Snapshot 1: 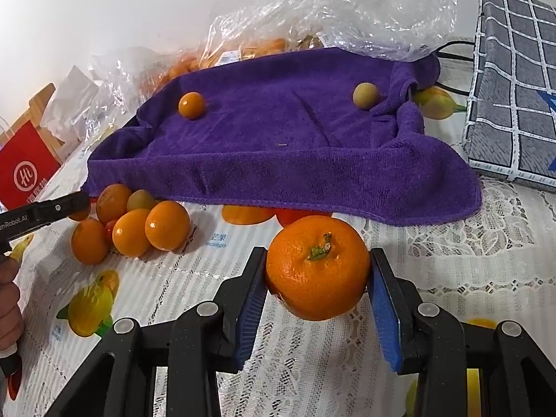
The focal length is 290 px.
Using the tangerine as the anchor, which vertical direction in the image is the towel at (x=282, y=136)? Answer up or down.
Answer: Up
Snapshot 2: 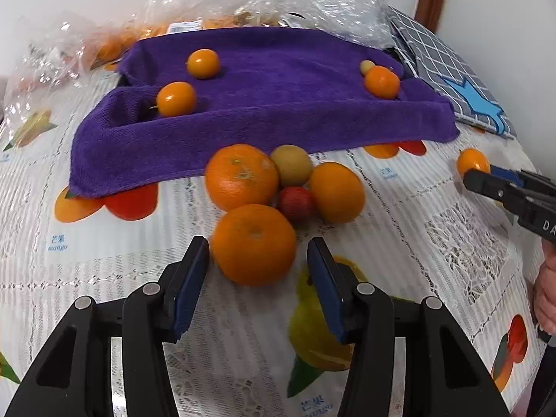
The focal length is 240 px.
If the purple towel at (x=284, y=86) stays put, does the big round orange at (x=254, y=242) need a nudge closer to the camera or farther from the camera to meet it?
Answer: Farther
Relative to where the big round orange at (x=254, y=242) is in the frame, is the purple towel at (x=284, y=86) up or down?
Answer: Up
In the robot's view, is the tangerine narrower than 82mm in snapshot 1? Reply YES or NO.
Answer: YES
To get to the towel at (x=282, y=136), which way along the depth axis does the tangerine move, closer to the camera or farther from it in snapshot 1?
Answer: Farther
